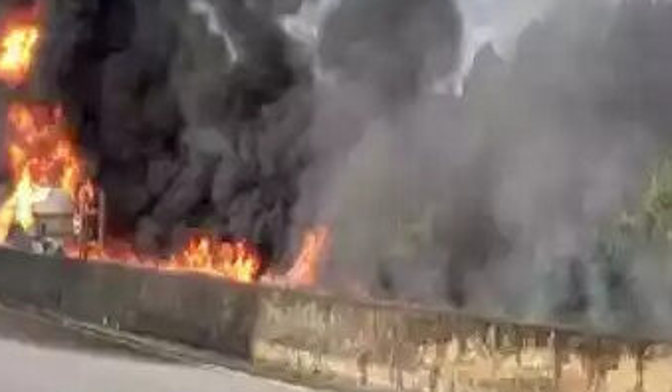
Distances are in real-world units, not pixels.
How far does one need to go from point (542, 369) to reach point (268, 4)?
26787 millimetres

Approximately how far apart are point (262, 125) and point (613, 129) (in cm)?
1549

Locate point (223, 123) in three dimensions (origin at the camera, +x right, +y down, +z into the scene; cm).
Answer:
(-261, -168, 4275)

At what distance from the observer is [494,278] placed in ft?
101

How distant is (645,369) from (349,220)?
20919mm

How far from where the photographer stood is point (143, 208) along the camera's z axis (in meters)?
44.4

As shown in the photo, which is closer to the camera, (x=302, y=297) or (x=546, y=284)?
(x=302, y=297)

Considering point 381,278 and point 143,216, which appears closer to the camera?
point 381,278

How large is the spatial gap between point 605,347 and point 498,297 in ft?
47.7

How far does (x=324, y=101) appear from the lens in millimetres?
40695

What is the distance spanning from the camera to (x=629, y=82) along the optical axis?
2792 centimetres

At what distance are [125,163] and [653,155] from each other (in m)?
21.0

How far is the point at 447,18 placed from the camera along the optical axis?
3848 cm

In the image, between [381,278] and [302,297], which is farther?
[381,278]

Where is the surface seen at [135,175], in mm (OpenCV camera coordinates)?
(-4822, -506, 44654)

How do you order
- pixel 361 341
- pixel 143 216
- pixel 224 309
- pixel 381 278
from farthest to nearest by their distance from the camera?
pixel 143 216
pixel 381 278
pixel 224 309
pixel 361 341

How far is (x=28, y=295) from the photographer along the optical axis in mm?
32307

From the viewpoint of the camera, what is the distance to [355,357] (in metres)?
19.8

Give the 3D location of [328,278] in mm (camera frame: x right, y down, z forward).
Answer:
(-149, 1563, 35239)

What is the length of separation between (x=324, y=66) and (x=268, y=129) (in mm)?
1999

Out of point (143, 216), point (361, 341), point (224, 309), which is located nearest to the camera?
point (361, 341)

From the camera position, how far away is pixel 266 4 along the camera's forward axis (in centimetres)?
4217

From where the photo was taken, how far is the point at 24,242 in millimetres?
43543
